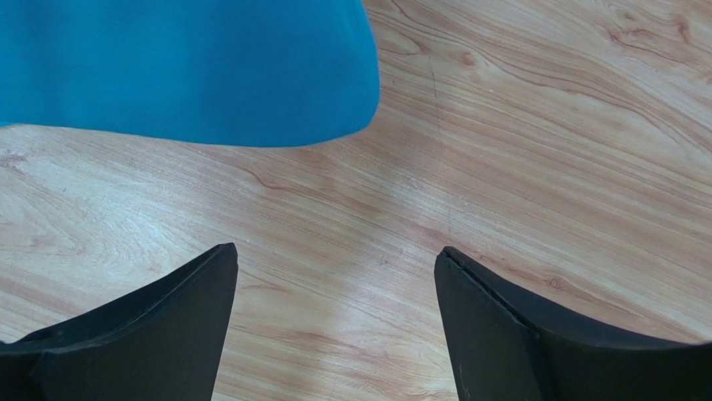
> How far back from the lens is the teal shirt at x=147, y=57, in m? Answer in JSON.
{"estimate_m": 0.253}
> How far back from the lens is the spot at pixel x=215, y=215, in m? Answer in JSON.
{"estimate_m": 0.270}
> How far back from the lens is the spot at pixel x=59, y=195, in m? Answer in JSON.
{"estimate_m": 0.259}
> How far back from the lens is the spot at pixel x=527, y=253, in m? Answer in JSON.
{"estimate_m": 0.291}
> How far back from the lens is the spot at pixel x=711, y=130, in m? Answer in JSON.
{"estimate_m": 0.292}
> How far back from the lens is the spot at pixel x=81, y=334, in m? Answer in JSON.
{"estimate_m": 0.072}
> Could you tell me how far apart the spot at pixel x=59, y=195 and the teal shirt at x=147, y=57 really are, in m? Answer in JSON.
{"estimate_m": 0.104}
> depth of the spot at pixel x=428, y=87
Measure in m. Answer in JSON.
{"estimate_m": 0.273}
